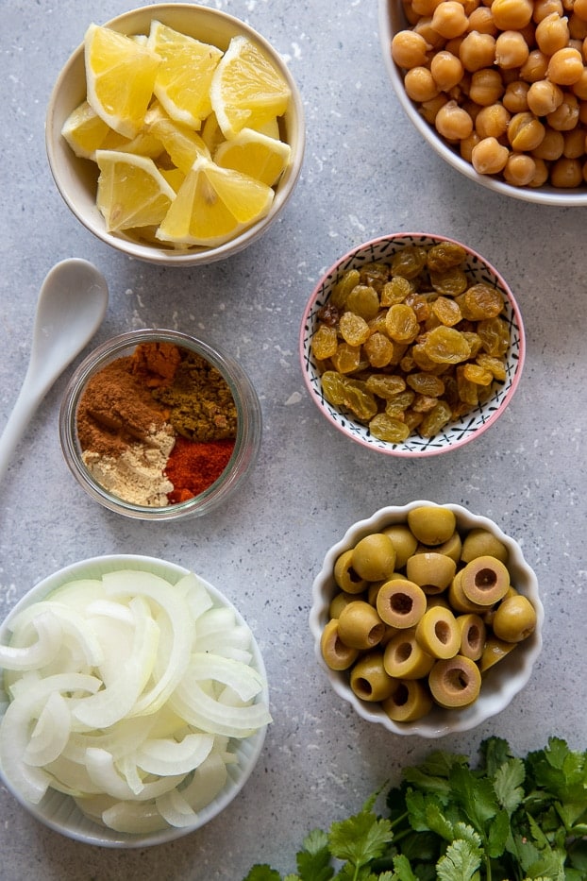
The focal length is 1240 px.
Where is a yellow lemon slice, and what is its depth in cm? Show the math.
Position in the image: (214, 206)
Endpoints: (157, 231), (265, 184)
Apparent size = sqrt((265 - 157)^2 + (231 - 184)^2) = 118 px
Actual size: about 4.7 cm
Depth = focal length * actual size / apparent size = 1240 * 4.7 / 118 = 49.4 cm
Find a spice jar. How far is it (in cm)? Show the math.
Position in the image: (159, 425)
Endpoints: (59, 414), (259, 436)
Apparent size = sqrt((259 - 59)^2 + (436 - 414)^2) = 201 px
Actual size: about 8.5 cm
Depth = focal length * actual size / apparent size = 1240 * 8.5 / 201 = 52.4 cm
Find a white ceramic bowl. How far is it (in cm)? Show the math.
Position in the image: (493, 680)
Endpoints: (340, 540), (508, 703)
Apparent size = sqrt((508 - 340)^2 + (703 - 540)^2) = 234 px
Actual size: about 9.3 cm
Depth = focal length * actual size / apparent size = 1240 * 9.3 / 234 = 49.3 cm
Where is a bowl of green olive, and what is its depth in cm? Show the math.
Position in the image: (427, 618)
Endpoints: (366, 519), (487, 718)
Apparent size = sqrt((487 - 366)^2 + (718 - 519)^2) = 233 px
Actual size: about 9.1 cm
Depth = focal length * actual size / apparent size = 1240 * 9.1 / 233 = 48.4 cm
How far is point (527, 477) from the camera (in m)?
0.546
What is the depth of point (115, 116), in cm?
49.0
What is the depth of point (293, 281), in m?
0.545
